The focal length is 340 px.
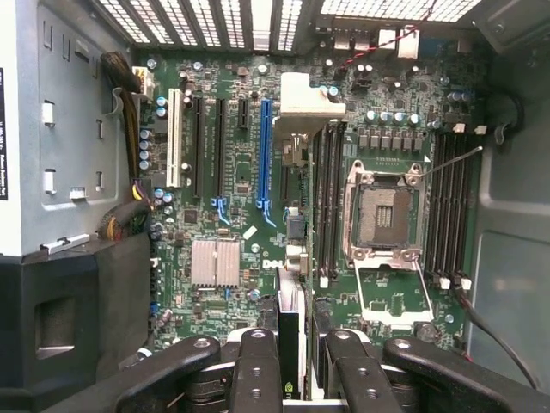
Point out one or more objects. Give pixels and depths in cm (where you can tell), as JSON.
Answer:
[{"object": "green motherboard", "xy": [233, 223], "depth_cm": 31.8}, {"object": "thin black gpu", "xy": [290, 331]}]

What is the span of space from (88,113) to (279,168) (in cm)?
15.9

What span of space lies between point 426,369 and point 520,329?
0.239m

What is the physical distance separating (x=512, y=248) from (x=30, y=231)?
346 mm

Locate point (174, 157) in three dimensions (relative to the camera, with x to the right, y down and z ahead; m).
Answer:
(-0.088, -0.047, 0.299)

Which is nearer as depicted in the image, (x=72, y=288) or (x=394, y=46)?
(x=72, y=288)

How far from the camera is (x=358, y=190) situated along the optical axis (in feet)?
1.042

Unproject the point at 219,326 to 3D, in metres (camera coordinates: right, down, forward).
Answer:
(-0.052, 0.111, 0.325)

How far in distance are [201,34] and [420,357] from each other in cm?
27.3

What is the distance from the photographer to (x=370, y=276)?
0.327m

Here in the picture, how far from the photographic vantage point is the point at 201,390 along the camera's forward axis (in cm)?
9.5

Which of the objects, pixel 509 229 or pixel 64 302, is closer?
pixel 64 302

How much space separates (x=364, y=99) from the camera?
12.33 inches

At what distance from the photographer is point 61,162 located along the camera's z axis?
0.672 feet

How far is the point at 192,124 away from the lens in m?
0.306

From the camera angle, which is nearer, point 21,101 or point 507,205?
point 21,101

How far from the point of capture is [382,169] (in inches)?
12.54

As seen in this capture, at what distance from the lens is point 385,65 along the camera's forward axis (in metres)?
0.309
